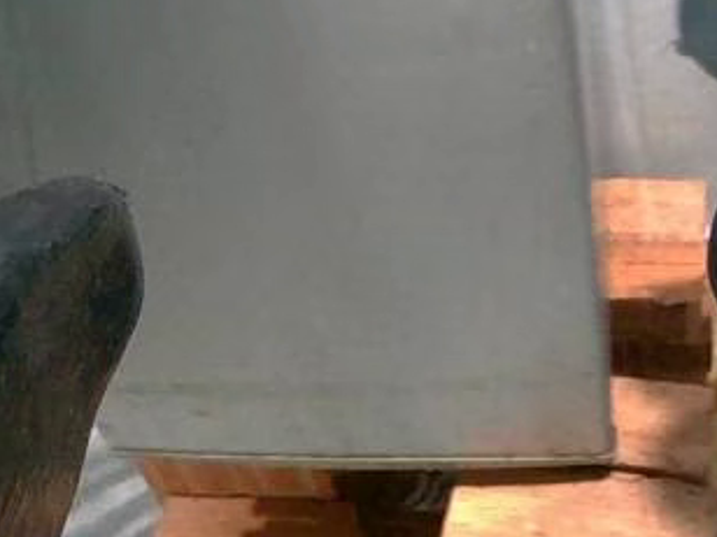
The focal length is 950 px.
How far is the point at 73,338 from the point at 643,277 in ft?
2.960

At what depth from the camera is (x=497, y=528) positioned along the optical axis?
80.6 cm

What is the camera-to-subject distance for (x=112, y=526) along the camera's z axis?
3.722 ft

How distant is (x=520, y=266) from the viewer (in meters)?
0.671

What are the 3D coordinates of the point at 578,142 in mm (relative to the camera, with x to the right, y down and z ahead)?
(140, -80, 593)

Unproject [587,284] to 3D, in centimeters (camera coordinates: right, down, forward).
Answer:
(16.3, 1.1, 67.4)

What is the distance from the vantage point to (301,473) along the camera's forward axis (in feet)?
3.234

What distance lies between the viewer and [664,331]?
3.015ft

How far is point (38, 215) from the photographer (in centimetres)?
8.1

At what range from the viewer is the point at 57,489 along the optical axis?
84mm

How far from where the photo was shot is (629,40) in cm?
99.1

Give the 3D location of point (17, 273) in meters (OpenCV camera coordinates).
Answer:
(-0.026, 0.000, 0.073)

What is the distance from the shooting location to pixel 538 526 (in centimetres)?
79.8
